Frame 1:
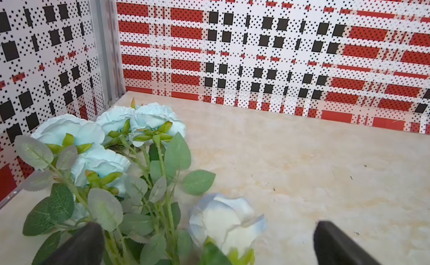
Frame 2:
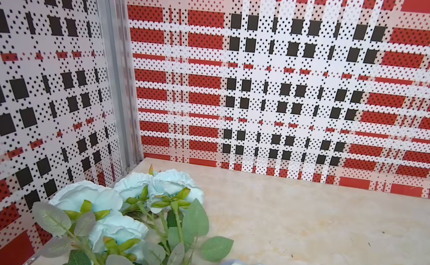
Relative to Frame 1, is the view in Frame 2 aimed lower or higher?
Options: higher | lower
higher
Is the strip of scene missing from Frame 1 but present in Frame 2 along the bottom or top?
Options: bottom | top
top
